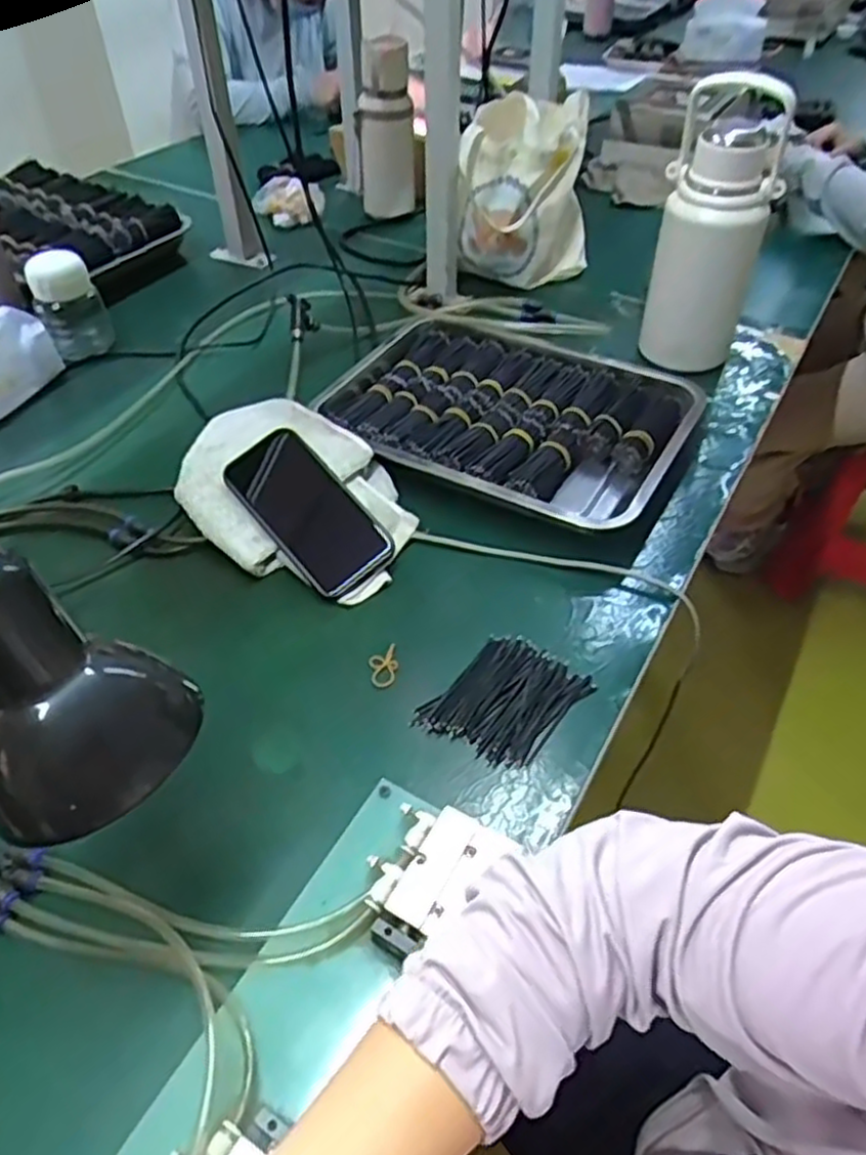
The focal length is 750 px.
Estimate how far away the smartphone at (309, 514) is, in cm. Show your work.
Edges: (254, 446), (368, 582)
True size across the line of sight ≈ 15.7 cm
Size in the image = √((368 - 254)² + (582 - 446)²) = 177 px
Depth = focal length × true size / size in the image = 750 × 15.7 / 177 = 66.5 cm
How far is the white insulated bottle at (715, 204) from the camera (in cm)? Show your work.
Edges: (742, 69), (691, 374)
True size across the line of sight ≈ 32.4 cm
Size in the image = √((742 - 691)² + (374 - 69)²) = 309 px
Depth = focal length × true size / size in the image = 750 × 32.4 / 309 = 78.6 cm
